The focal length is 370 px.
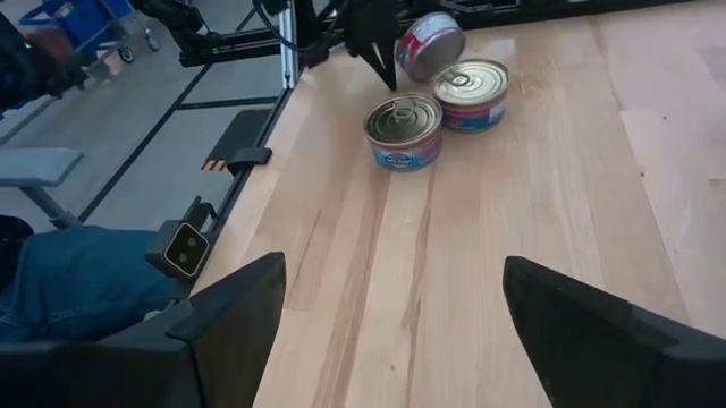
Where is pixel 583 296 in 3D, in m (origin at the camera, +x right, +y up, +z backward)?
(0.048, -0.020, -0.079)

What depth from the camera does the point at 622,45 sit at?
451 mm

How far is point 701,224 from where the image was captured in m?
0.29

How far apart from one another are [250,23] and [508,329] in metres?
3.25

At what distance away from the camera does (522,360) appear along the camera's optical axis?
0.853 ft

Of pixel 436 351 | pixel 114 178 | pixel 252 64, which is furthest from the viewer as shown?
pixel 252 64

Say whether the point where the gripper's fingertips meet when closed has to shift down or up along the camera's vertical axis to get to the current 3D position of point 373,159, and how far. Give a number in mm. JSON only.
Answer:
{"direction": "up", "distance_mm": 72}

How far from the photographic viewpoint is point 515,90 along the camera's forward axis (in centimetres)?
44.6

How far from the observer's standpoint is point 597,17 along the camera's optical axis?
502mm

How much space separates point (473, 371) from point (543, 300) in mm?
204

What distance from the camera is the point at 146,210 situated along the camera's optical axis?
1.78 meters

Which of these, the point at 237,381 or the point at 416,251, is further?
the point at 416,251

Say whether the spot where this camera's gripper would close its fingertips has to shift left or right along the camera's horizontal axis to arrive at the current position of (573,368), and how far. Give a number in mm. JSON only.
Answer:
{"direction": "right", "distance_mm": 34}

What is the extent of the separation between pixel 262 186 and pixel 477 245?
25.9 centimetres

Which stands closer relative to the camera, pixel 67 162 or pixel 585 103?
pixel 585 103

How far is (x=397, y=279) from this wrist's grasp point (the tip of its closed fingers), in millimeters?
220

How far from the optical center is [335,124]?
487mm

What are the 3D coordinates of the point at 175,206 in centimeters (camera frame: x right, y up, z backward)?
(-90.8, -0.6, -174.7)

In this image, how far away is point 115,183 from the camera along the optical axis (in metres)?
2.00

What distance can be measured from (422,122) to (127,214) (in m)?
1.88

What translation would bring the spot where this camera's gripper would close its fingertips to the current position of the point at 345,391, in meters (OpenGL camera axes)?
(-0.025, -0.122, -0.166)

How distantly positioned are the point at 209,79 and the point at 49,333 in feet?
7.51

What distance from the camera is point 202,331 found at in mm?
61

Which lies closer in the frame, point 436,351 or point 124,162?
point 436,351

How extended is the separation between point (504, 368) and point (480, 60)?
1.088 ft

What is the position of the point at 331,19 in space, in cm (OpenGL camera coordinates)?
(-5.7, 32.4, -63.6)

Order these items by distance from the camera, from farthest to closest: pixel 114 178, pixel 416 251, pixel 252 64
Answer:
1. pixel 252 64
2. pixel 114 178
3. pixel 416 251
